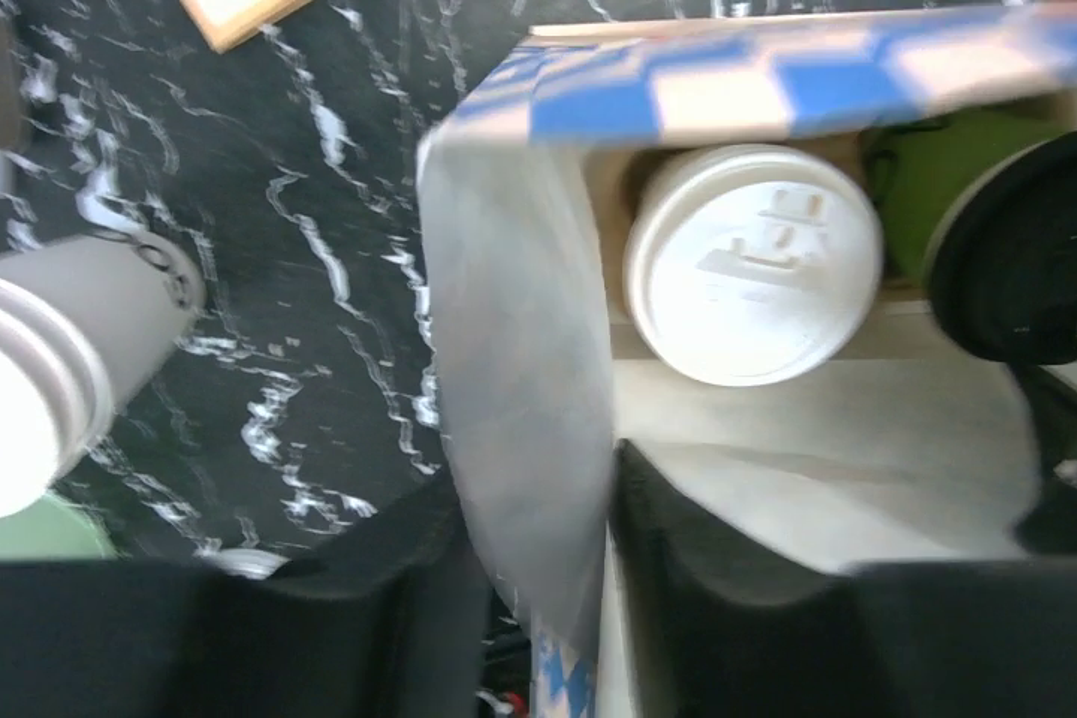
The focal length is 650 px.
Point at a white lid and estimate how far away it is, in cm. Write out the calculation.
Location: (753, 272)
Edge pixels: (627, 265), (881, 265)
Size in pixels = 881 − 627 = 254 px
True size ≈ 9.0 cm
Depth = focal length × true size / size in pixels = 650 × 9.0 / 254 = 23.0 cm
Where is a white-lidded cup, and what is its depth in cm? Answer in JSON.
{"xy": [65, 314], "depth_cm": 24.3}
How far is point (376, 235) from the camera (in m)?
0.340
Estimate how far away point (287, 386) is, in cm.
38.1
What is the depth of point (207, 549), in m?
0.437
